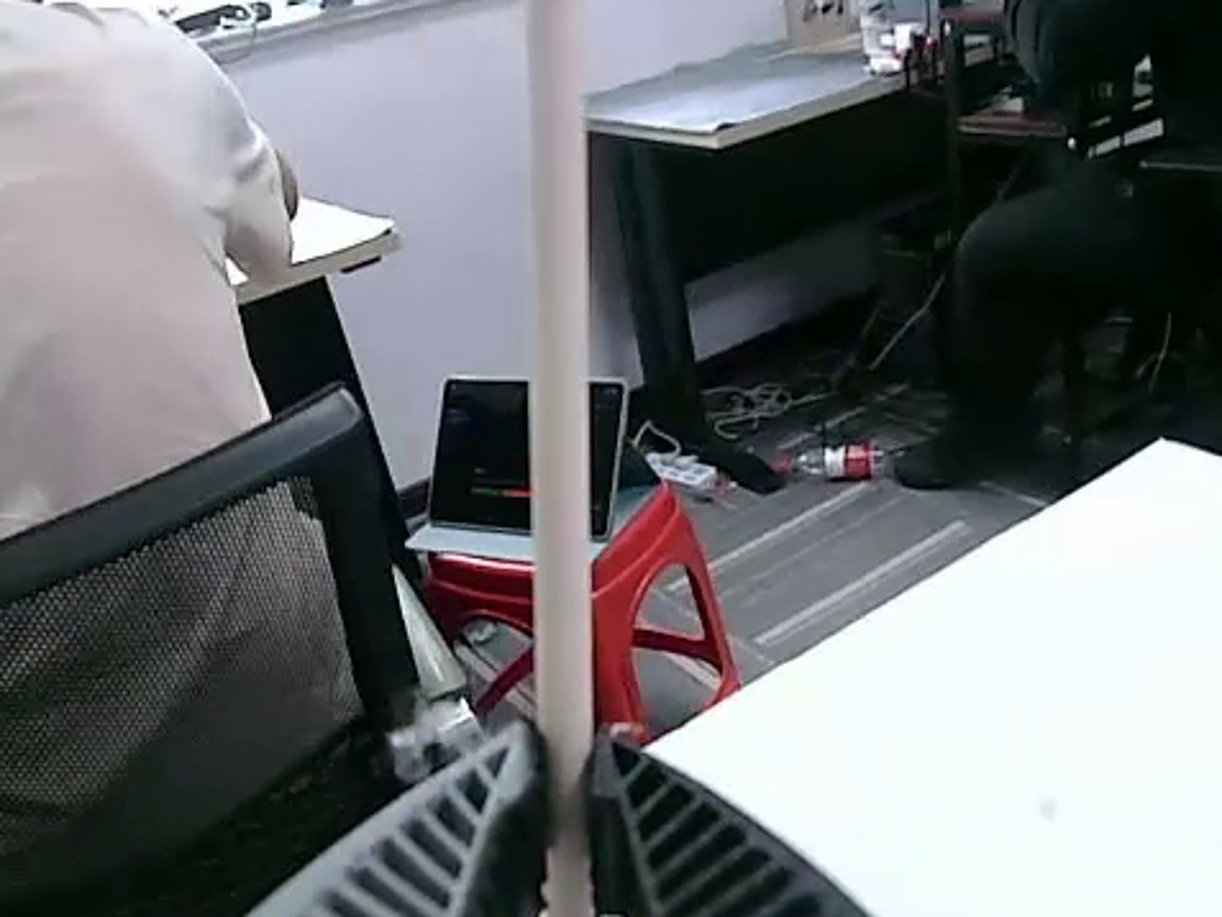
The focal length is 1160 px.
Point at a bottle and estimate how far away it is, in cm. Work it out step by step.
Pixel: (844, 462)
Edge pixels: (785, 462), (890, 462)
Size in the image = 890 - 785 = 105 px
Actual size ≈ 18.1 cm
Depth = focal length × actual size / size in the image = 1160 × 18.1 / 105 = 200.0 cm
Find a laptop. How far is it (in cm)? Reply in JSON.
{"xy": [480, 498], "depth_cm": 122.4}
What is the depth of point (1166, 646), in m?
0.53
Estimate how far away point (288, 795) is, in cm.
71.6
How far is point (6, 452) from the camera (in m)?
0.59
